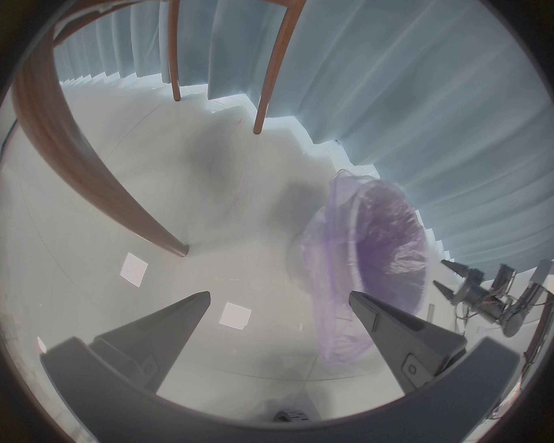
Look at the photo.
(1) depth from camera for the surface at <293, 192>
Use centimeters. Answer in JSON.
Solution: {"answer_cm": 44.5}
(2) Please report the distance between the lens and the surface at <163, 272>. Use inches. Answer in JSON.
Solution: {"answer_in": 10.5}
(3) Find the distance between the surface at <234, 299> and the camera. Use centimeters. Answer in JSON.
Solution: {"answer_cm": 30.5}
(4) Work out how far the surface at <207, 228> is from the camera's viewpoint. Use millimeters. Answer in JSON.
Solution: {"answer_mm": 331}
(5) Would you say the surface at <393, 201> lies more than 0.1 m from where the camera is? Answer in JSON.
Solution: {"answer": true}
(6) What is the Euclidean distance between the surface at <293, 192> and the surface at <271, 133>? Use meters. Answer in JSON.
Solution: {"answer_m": 0.245}
